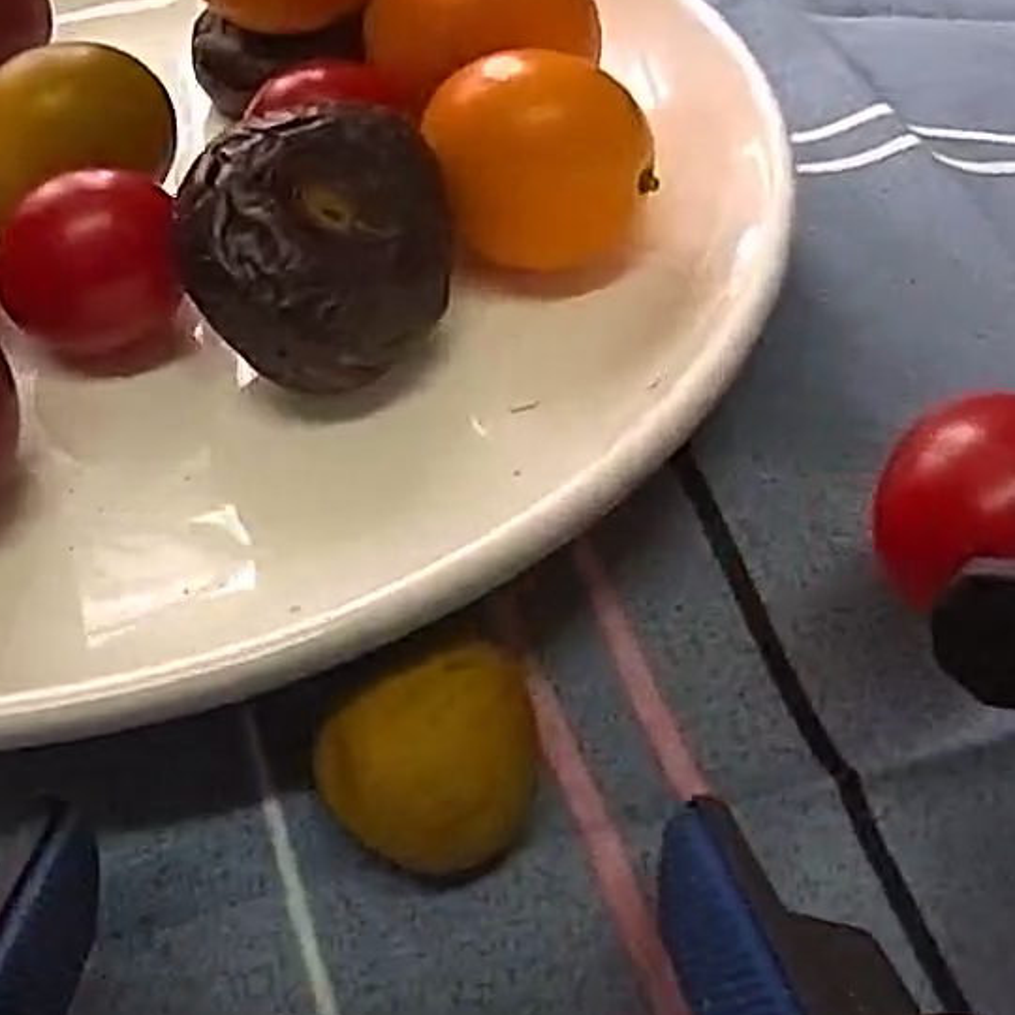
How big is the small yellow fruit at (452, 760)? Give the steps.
Real size: about 2.5 cm
Endpoints: (315, 777), (541, 750)
Size in the image = sqrt((541 - 315)^2 + (777 - 750)^2) = 228 px
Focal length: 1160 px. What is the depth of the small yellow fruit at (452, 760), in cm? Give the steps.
Distance = focal length * real size / size in the image = 1160 * 2.5 / 228 = 12.7 cm
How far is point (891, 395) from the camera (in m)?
0.182
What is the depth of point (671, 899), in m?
0.114
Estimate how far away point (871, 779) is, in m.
0.140
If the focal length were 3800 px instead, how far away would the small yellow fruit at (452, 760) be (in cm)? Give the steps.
Distance = focal length * real size / size in the image = 3800 * 2.5 / 228 = 41.7 cm
